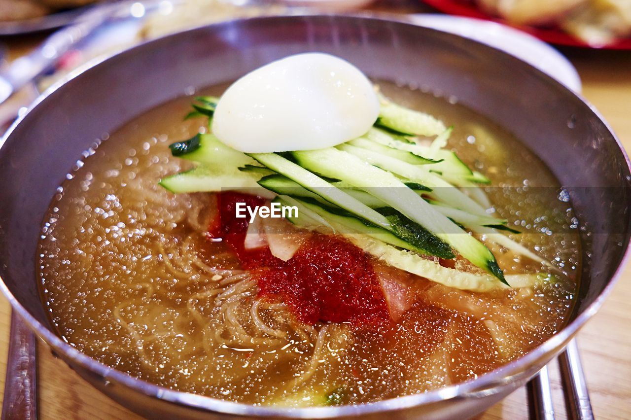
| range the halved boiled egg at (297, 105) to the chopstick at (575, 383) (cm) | 12.4 |
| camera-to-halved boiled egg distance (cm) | 21.3 |
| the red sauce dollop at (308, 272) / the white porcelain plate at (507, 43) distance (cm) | 20.4 |
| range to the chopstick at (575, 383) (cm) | 19.8 |
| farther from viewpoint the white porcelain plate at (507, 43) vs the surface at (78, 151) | white porcelain plate at (507, 43) |
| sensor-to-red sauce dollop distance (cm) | 20.2 |
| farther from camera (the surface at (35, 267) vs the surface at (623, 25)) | surface at (623, 25) |
